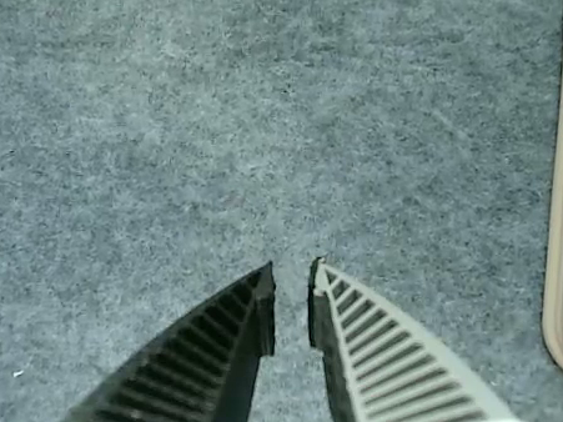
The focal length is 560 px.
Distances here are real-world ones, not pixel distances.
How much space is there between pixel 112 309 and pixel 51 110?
0.253ft

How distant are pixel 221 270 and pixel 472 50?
0.382 feet

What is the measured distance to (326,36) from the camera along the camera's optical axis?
0.20 m

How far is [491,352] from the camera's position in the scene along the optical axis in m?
0.18

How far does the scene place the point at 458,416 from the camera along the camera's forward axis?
3.19 inches

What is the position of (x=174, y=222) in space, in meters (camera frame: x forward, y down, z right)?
(0.202, 0.004, -0.038)

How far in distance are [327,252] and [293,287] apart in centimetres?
1.7

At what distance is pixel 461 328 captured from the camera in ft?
0.61

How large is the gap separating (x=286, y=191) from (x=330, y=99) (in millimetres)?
37

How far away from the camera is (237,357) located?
10.4 centimetres

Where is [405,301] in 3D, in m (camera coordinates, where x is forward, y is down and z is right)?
(0.189, 0.030, 0.042)

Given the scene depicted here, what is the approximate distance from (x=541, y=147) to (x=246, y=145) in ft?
0.33

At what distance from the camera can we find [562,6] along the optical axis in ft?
0.63

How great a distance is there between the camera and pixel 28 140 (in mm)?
213

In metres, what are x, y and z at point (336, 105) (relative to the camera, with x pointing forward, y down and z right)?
(0.199, -0.037, 0.020)

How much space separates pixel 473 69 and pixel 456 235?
0.06m

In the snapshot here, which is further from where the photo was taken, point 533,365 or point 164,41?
point 164,41

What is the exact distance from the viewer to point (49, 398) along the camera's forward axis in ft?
0.66

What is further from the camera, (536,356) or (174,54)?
(174,54)

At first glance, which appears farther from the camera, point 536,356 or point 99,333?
point 99,333

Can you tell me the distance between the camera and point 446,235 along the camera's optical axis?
0.620 ft
